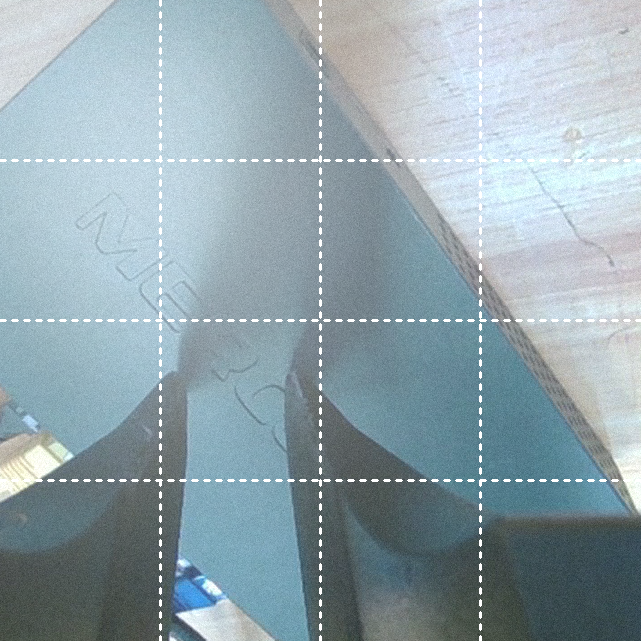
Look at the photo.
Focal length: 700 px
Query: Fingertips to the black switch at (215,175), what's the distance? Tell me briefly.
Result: About 48 millimetres from the black switch at (215,175).
